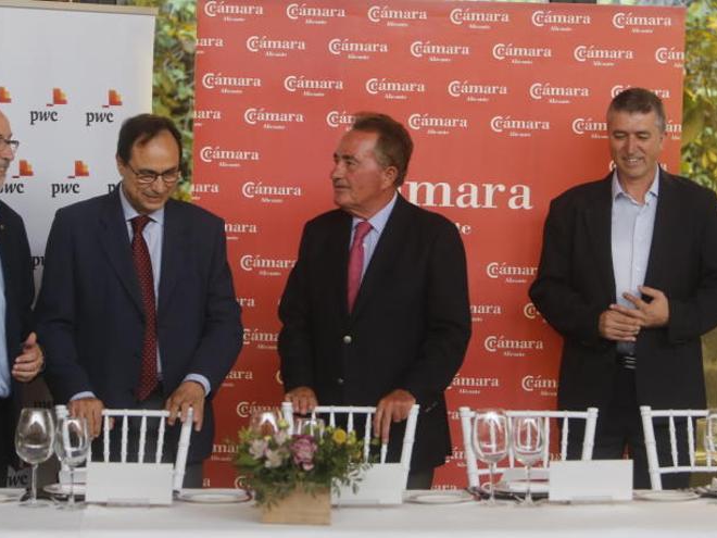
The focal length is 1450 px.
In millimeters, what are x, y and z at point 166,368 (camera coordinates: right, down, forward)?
(-620, 323, 4704)

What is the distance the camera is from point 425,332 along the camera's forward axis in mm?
4913

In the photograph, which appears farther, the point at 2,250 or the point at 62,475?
the point at 2,250

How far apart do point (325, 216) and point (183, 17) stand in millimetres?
1404

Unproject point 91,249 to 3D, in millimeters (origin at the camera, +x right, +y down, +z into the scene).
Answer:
(-873, -64, 4771)

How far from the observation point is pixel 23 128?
18.8 ft

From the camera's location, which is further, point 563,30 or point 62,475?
point 563,30

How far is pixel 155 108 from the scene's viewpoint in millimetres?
6063

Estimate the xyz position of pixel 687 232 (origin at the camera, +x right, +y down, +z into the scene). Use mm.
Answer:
(1179, -133, 5162)

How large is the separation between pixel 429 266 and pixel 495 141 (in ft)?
3.53

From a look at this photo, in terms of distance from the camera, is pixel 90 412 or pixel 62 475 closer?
pixel 62 475

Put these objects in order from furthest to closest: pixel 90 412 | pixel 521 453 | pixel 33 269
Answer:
1. pixel 33 269
2. pixel 90 412
3. pixel 521 453

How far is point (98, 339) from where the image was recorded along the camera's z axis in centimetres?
474

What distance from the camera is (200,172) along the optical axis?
576 cm

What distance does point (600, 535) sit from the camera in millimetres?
2926

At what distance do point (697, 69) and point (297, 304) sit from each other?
2.17 meters

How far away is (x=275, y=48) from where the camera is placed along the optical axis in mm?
5774

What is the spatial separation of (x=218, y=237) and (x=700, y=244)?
5.66 ft

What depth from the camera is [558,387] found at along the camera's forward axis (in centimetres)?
522

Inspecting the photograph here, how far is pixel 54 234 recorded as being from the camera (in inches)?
190

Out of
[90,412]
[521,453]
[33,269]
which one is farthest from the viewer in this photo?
[33,269]

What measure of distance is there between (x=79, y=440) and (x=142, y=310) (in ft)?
4.71

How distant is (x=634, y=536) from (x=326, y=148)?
310cm
